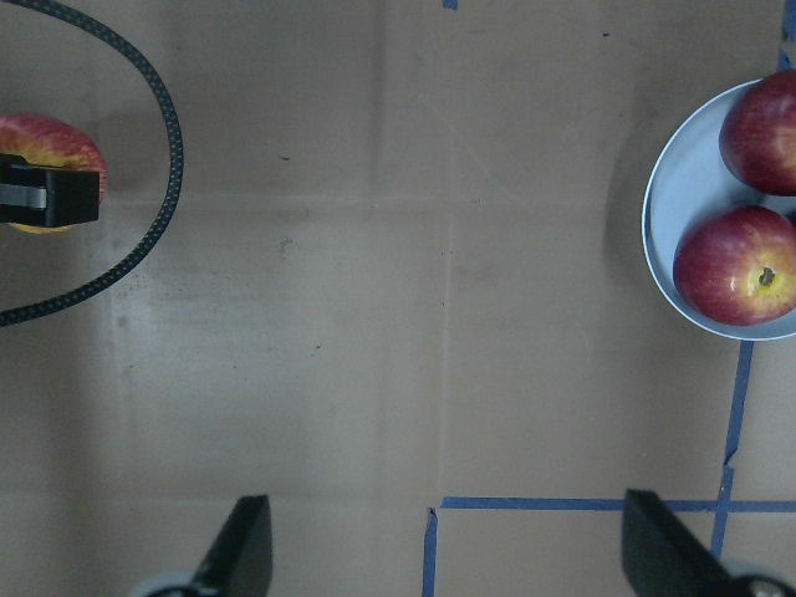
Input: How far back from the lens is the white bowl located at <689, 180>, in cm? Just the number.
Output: 41.0
